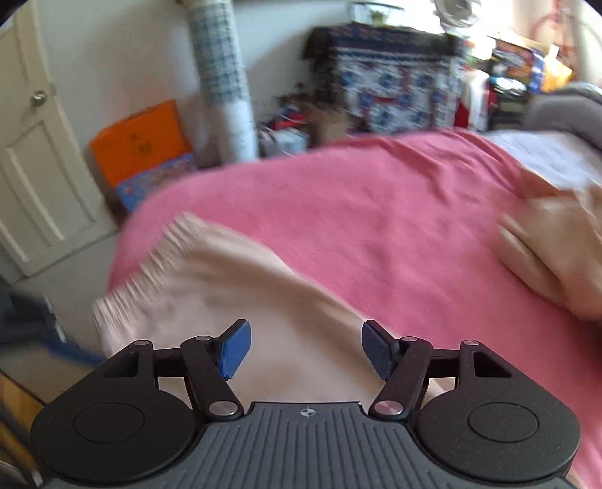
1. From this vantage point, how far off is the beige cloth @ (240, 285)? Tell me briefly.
About 0.190 meters.
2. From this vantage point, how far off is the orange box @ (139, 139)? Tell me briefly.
About 0.965 meters.
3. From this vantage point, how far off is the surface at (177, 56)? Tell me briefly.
About 0.876 meters.
